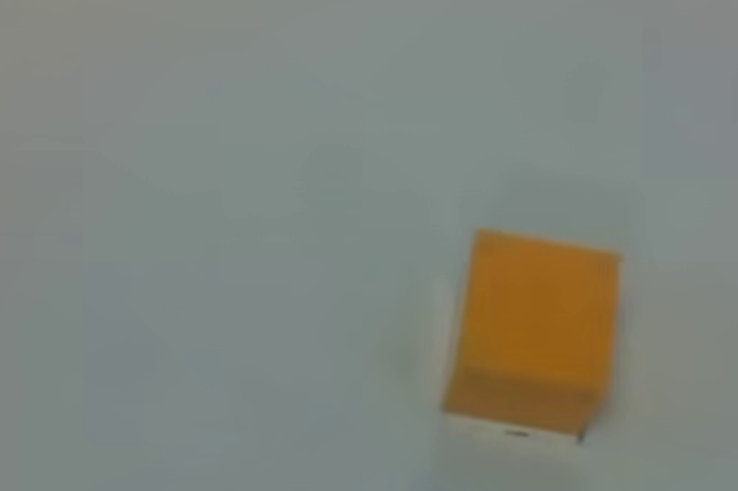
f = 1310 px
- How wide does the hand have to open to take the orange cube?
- 0.040 metres.
